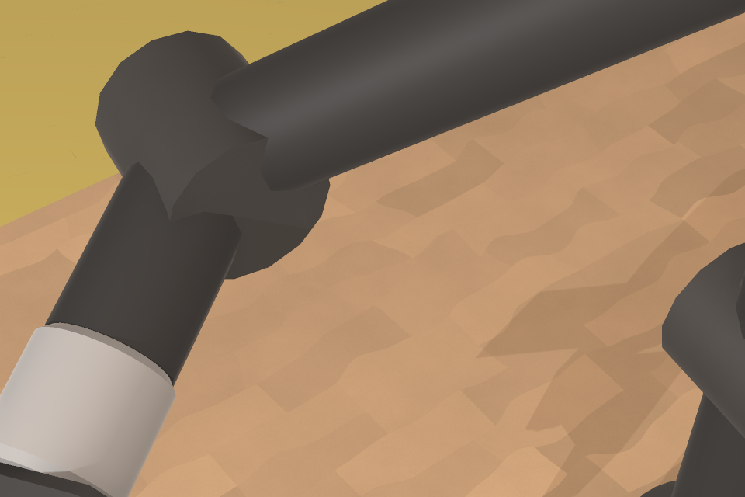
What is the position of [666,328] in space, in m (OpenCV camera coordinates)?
(0.093, 0.026, 0.448)

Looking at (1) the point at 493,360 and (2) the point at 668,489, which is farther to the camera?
(1) the point at 493,360

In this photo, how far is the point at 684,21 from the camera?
0.348m

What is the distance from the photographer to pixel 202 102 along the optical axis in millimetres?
406

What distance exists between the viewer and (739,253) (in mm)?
438

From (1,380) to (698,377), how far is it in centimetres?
30.7

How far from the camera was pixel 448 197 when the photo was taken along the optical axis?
0.699 metres

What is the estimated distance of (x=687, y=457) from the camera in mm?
480

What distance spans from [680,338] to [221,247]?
0.485ft

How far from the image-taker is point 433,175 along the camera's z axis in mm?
711

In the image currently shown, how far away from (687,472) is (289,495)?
0.548ft

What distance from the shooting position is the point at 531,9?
355 millimetres

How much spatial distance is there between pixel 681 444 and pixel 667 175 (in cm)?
17.4

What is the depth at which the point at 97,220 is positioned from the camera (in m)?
0.678

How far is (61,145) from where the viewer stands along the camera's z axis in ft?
6.149

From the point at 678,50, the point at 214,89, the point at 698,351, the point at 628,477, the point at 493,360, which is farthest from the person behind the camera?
the point at 678,50

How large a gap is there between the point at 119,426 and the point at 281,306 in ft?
0.871

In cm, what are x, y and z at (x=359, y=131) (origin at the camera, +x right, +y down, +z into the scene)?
(-0.4, -3.2, 38.7)

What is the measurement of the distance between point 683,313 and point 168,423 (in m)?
0.242

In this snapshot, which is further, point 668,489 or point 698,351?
point 668,489

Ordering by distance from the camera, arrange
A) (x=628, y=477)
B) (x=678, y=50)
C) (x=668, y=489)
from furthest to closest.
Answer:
(x=678, y=50) > (x=628, y=477) > (x=668, y=489)

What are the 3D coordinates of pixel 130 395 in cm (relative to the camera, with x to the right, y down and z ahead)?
(-6.5, 4.0, 38.1)
